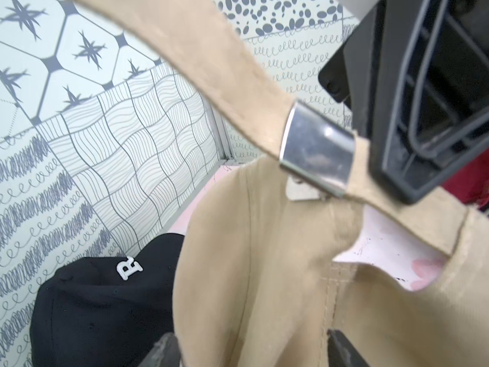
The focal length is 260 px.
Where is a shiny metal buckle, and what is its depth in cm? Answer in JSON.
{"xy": [317, 146], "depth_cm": 6.7}
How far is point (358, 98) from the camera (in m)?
0.089
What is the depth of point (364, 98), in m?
0.085
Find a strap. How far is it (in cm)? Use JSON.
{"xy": [164, 8], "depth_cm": 4.9}
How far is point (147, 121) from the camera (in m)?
0.532
